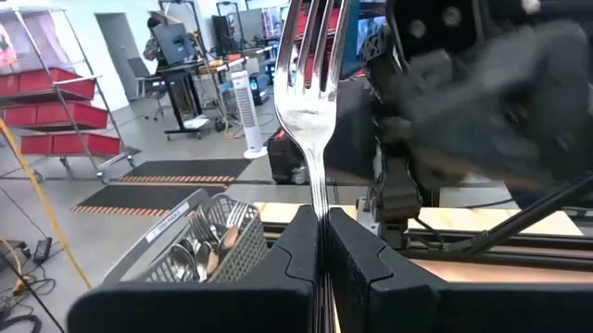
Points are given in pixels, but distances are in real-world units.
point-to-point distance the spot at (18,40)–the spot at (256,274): 13 ft.
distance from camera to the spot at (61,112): 10 ft.
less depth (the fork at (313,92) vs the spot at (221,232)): The fork at (313,92).
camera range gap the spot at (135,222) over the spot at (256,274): 8 ft.
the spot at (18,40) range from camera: 9 ft.
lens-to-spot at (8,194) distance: 11 ft.
